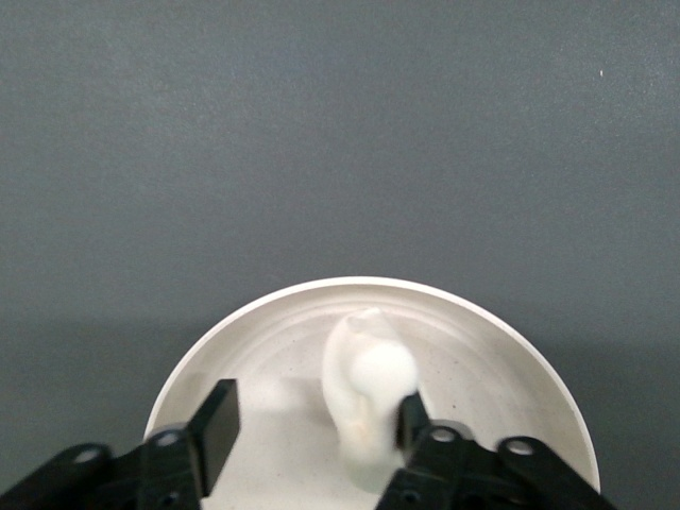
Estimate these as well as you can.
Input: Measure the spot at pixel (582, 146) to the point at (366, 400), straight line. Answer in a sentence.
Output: In the real scene, the spot at pixel (582, 146) and the point at (366, 400) are separated by 145 mm, point to point.
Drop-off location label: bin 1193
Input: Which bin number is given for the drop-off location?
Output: The drop-off location is bin 1193.
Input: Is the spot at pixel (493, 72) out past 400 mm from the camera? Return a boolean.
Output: False
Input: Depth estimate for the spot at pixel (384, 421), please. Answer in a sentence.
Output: The range from the camera to the spot at pixel (384, 421) is 145 mm.
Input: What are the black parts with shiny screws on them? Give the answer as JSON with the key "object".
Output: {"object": "gripper fingers"}
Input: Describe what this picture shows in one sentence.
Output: A black two-fingered gripper reaches over a round off-white plate holding a smooth white object, all against a plain grey surface.
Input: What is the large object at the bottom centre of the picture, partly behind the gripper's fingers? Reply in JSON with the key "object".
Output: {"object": "round plate"}
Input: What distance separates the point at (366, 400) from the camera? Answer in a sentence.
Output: The image puts the point at (366, 400) at a depth of 147 mm.
